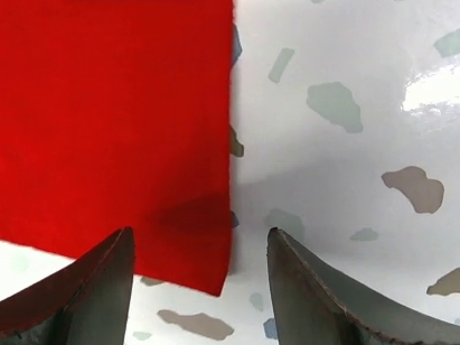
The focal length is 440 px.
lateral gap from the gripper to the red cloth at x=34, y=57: 5.5cm to the left
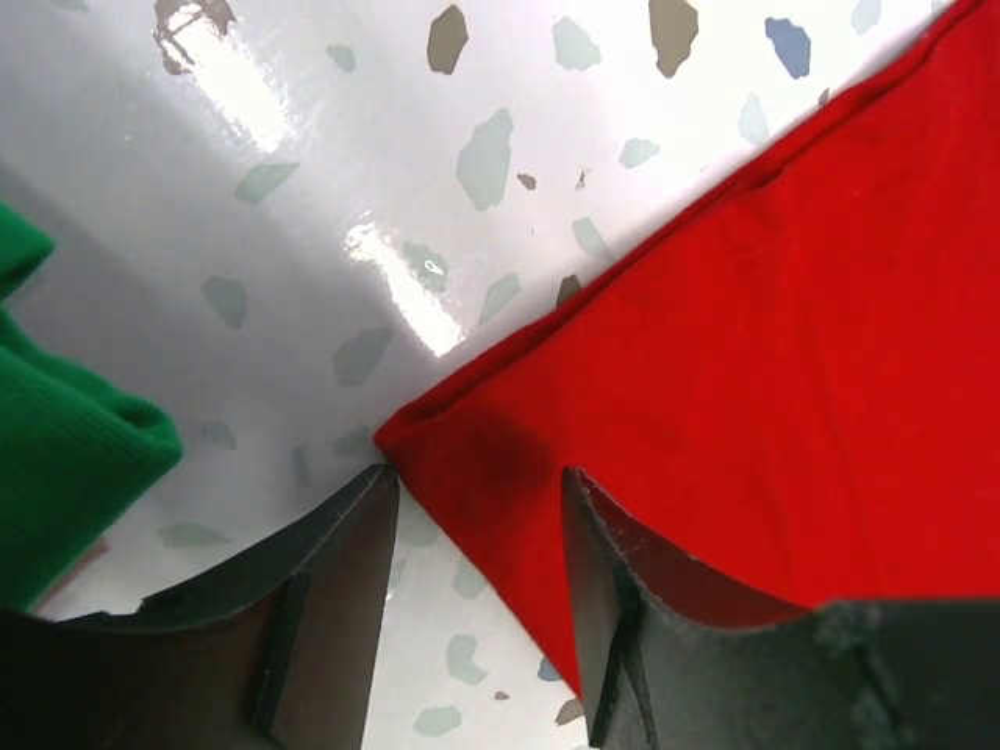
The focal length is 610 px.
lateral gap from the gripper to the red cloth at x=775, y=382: 9.2cm to the right
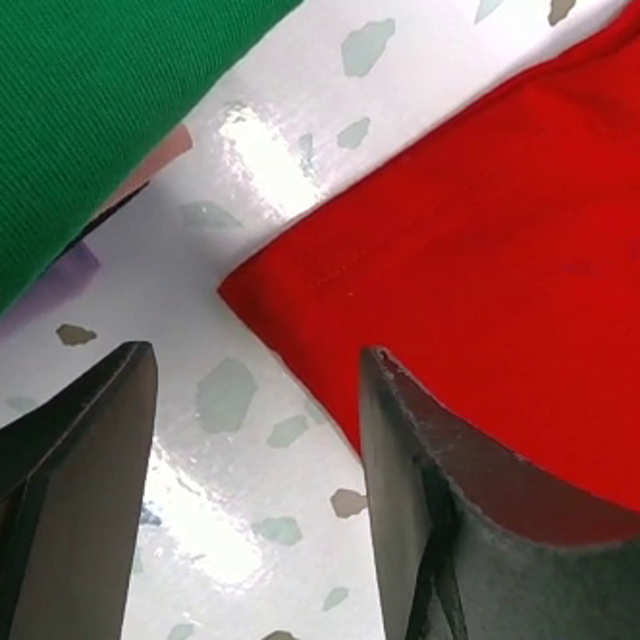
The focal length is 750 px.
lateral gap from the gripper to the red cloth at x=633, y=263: 10.2cm to the right
